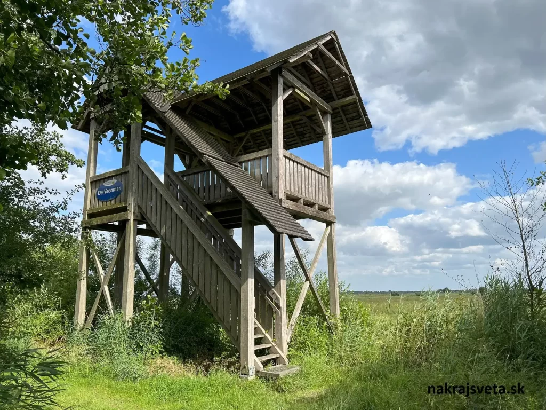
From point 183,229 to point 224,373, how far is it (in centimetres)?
306

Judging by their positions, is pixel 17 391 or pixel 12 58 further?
pixel 17 391

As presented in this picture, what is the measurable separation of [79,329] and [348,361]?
6.65 meters

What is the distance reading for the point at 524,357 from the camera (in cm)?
620

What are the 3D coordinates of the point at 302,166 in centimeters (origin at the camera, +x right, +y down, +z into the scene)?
(68, -87, 917)

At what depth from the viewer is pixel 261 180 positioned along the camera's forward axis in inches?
341

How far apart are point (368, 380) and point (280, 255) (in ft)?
10.1

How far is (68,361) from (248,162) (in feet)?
17.8

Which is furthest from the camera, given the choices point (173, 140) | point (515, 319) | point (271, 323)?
point (173, 140)

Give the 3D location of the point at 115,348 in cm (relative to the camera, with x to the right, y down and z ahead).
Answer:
(-303, 277, 775)

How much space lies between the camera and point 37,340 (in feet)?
33.4

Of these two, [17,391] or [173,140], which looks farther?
[173,140]

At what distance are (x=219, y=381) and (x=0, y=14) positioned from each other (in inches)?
226

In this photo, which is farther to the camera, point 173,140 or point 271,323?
point 173,140

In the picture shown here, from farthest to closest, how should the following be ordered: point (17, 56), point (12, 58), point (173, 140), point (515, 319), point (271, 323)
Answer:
point (173, 140), point (271, 323), point (515, 319), point (17, 56), point (12, 58)

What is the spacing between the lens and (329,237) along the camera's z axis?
10070 mm

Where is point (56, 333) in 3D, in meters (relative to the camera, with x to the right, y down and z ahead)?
(-5.70, 3.39, 10.57)

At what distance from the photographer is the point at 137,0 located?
474 centimetres

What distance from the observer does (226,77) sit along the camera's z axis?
33.6 ft

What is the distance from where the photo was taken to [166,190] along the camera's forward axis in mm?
9008

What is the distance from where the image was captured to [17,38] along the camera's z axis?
3414 millimetres

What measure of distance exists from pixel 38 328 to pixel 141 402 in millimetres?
5952

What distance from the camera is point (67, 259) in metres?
13.2
